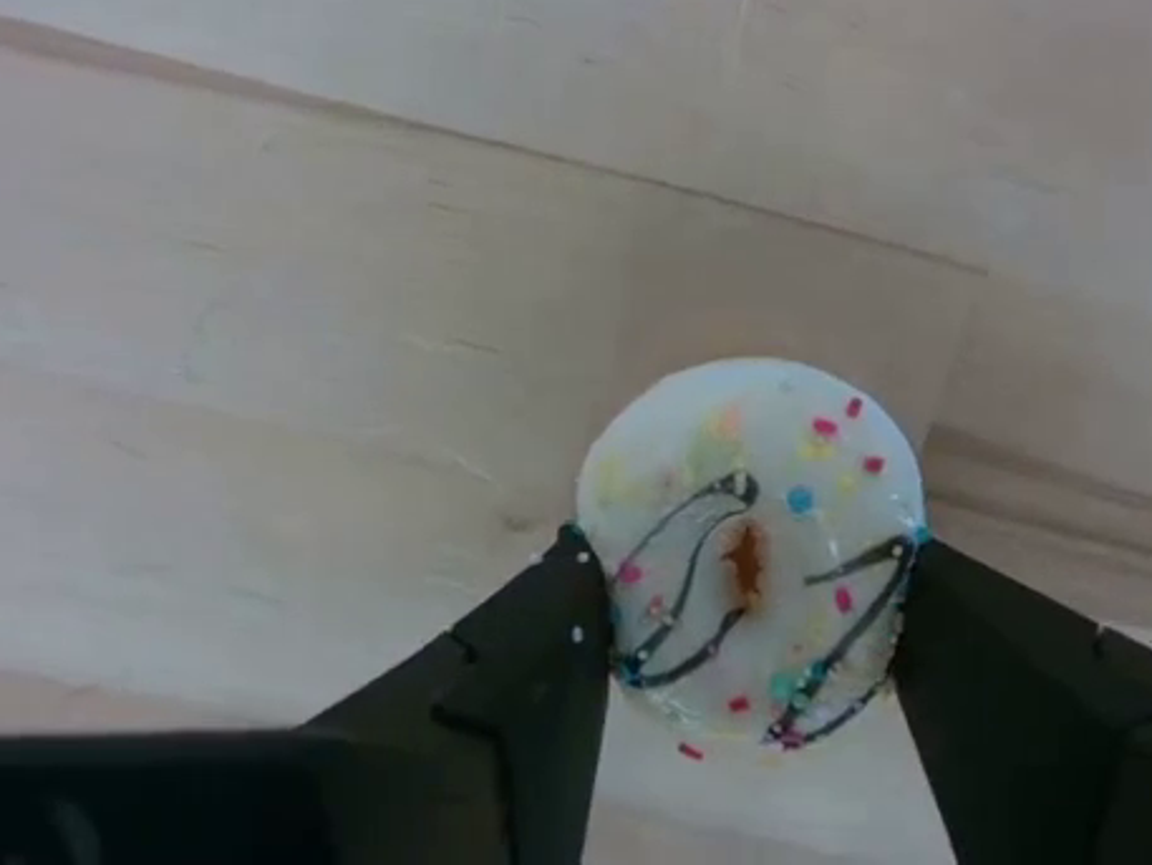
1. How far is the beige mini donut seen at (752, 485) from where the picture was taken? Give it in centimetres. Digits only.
9.0
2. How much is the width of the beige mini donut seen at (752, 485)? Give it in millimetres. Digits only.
37
